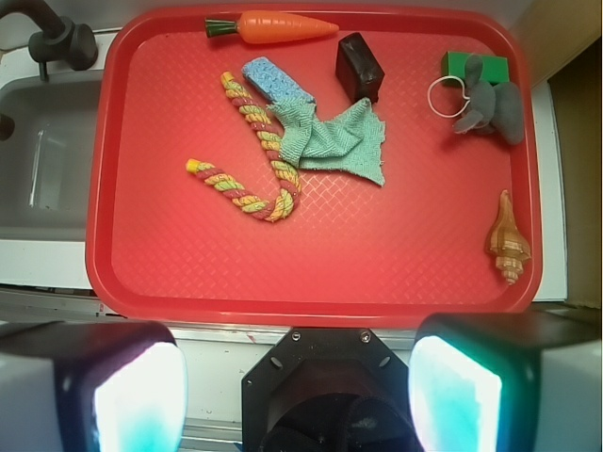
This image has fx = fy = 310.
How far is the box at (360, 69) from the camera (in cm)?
30.3
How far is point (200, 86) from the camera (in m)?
0.32
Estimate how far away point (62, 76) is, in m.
0.34
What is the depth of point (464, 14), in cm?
30.5
